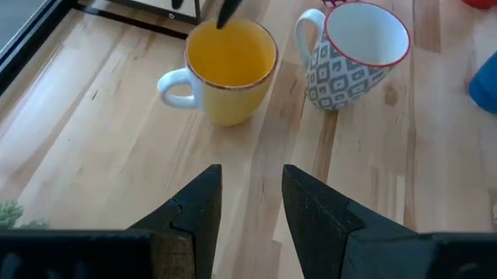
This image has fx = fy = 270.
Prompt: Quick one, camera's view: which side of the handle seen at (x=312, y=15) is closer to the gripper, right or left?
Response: Left.

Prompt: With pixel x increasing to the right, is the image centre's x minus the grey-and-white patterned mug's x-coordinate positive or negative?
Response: Negative.

